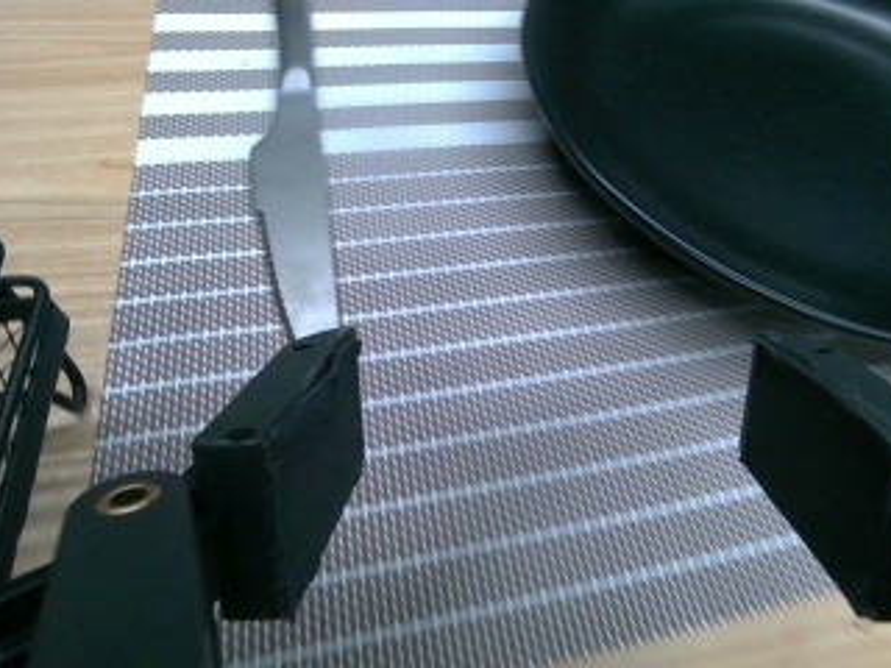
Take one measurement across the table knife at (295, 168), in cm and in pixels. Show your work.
Physical size ~ 2.1 cm
Endpoints: (252, 172), (324, 166)
Size in pixels = sqrt((324 - 252)**2 + (172 - 166)**2) = 72 px
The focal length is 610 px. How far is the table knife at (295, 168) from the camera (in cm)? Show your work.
Distance from the camera = focal length * physical size / size in pixels = 610 * 2.1 / 72 = 17.8 cm
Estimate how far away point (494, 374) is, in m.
0.154
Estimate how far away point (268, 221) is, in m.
0.171
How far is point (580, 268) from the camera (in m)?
0.176
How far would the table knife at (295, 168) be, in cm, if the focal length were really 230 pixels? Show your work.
Distance from the camera = focal length * physical size / size in pixels = 230 * 2.1 / 72 = 6.7 cm
